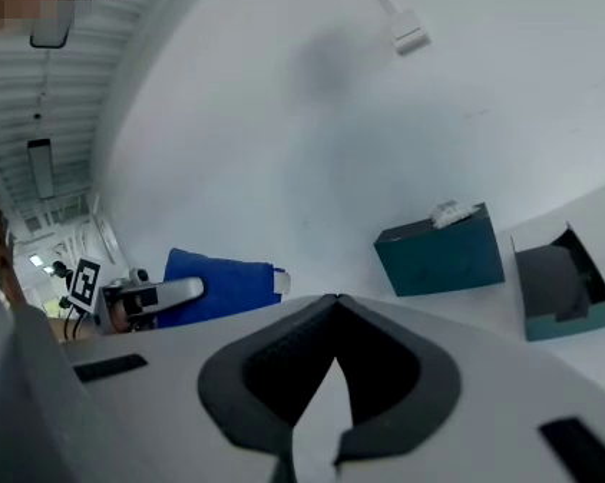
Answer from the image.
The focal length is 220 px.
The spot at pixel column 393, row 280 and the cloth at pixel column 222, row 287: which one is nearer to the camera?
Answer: the cloth at pixel column 222, row 287
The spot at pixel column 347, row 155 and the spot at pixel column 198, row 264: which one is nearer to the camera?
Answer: the spot at pixel column 198, row 264
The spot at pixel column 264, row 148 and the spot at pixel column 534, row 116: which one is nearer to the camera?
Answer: the spot at pixel column 534, row 116
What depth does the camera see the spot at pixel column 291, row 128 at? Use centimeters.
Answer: approximately 59.8 centimeters
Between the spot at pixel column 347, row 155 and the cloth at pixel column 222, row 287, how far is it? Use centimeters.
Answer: approximately 46.5 centimeters
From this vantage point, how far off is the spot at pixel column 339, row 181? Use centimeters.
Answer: approximately 59.8 centimeters
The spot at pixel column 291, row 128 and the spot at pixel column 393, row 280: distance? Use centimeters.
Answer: approximately 51.1 centimeters
